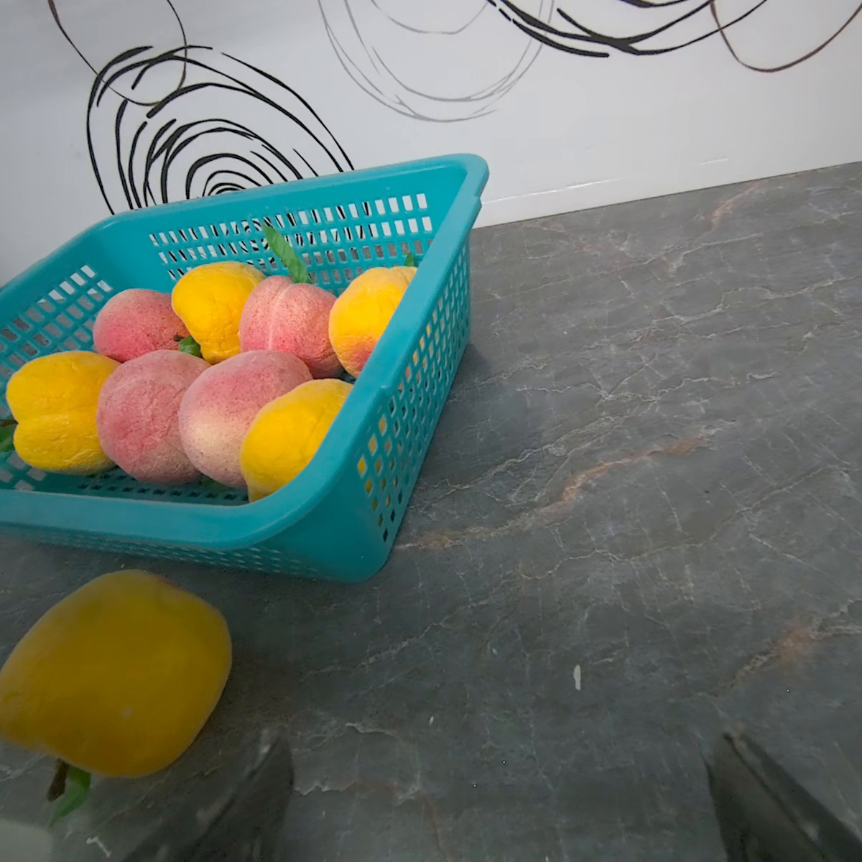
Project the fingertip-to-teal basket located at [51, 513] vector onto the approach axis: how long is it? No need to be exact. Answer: 78 mm
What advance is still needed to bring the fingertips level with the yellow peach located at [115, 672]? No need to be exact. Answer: 58 mm
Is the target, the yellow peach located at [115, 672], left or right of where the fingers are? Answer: Left
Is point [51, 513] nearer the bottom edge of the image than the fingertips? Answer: No
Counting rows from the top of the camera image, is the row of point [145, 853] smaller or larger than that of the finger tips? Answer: Larger
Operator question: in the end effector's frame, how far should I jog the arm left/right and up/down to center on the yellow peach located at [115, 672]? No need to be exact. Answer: 148 mm to the left / 66 mm down
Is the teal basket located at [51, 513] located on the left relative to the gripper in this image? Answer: Yes
